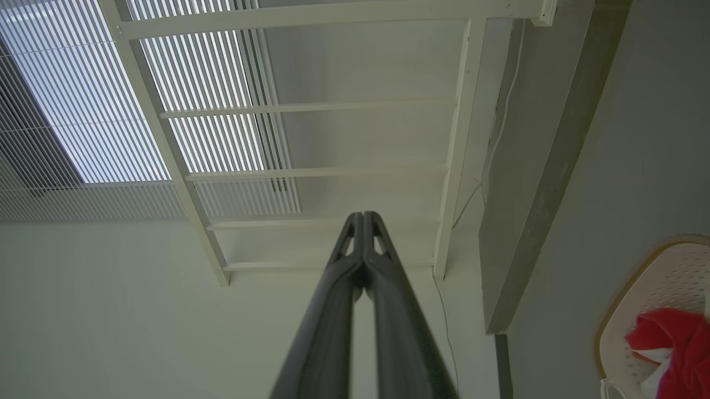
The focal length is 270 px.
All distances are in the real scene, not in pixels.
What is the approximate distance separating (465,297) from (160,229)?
1.314 meters

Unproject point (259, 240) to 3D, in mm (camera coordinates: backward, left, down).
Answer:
(-1094, 381, 172)

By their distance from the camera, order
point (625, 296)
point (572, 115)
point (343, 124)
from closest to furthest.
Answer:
point (625, 296) < point (572, 115) < point (343, 124)

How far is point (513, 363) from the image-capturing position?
93.4 cm

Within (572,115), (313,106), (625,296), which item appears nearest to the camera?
(625,296)

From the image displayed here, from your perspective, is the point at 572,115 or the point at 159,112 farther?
the point at 159,112

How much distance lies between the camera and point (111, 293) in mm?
1106

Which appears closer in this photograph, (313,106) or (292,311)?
(313,106)

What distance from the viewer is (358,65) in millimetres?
871

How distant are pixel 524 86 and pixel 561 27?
0.169 m

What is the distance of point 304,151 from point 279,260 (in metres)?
0.439

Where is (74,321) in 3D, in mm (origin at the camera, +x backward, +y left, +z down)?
(-1075, 1182, 525)

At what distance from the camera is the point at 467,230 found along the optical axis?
1.068 m

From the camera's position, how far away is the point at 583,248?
60.7 centimetres

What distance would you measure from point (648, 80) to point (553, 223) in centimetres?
38.5

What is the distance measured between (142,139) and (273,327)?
89.7 centimetres

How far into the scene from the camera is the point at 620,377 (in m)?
0.384

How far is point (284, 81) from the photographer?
0.896 m

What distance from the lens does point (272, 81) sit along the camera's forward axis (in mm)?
774

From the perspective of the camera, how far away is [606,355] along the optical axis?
0.399 meters

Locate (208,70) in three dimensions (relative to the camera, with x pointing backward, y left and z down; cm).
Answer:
(-74.7, 40.9, -35.8)

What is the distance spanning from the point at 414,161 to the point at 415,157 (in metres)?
0.019

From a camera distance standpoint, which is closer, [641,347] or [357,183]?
[641,347]
